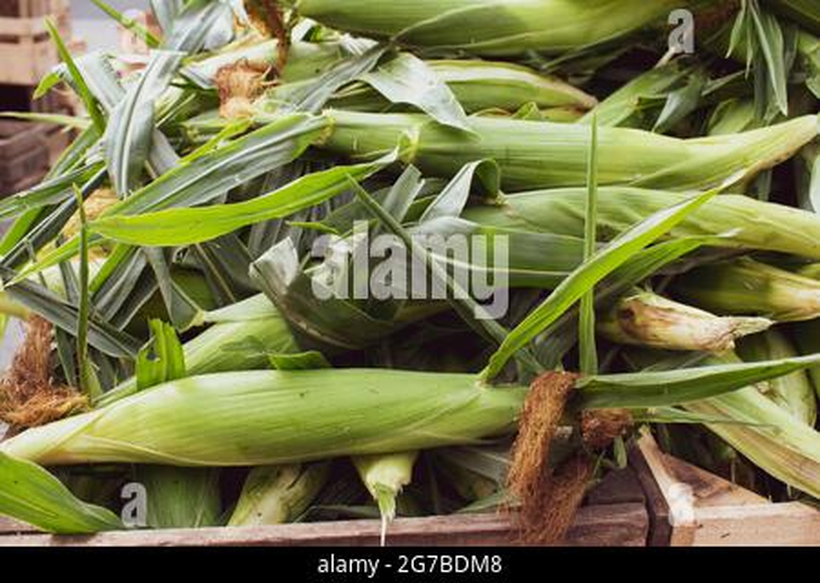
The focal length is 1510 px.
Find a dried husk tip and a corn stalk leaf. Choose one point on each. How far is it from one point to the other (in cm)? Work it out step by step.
Dried husk tip: at (534, 460), depth ≈ 77.2 cm
Corn stalk leaf: at (208, 175), depth ≈ 88.0 cm
Gap across the image ≈ 23.8 cm
Depth gap = 88.0 - 77.2 = 10.8 cm
Distance = √(gap across the image² + depth gap²) = √(23.8² + 10.8²) = 26.1 cm
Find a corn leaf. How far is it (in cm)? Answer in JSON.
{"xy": [234, 212], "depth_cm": 81.6}
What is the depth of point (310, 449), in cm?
81.0
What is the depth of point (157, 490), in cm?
83.5
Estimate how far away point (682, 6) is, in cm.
99.1
